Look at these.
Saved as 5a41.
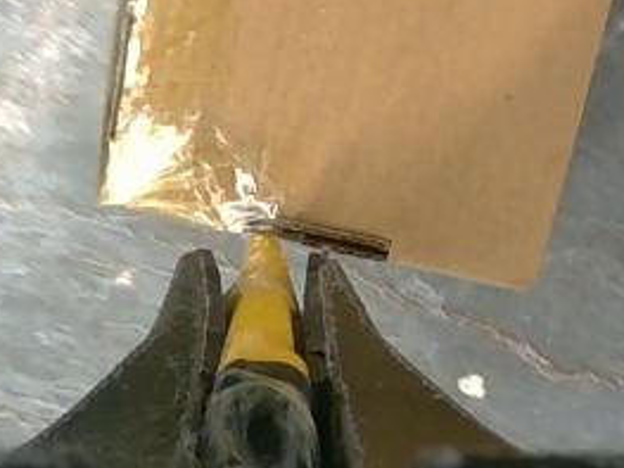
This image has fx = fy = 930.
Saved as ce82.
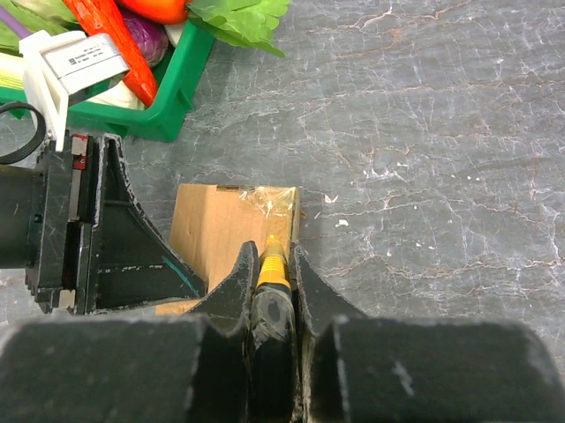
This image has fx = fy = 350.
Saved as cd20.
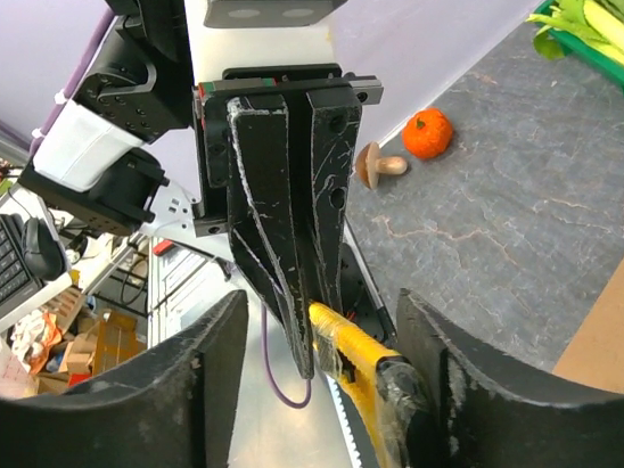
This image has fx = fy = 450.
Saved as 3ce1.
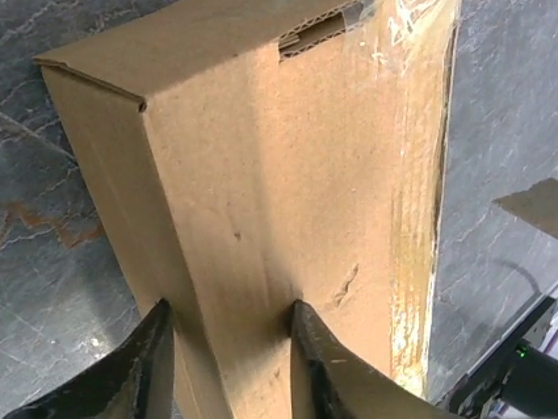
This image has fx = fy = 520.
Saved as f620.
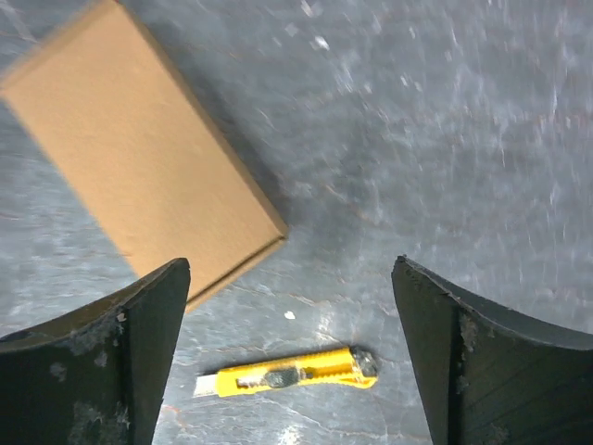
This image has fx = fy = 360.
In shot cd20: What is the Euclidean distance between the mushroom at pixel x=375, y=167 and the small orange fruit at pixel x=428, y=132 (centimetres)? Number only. 10.7
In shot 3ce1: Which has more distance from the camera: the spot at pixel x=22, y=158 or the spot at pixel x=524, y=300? spot at pixel x=524, y=300
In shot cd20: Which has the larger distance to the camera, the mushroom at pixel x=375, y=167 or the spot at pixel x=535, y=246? mushroom at pixel x=375, y=167
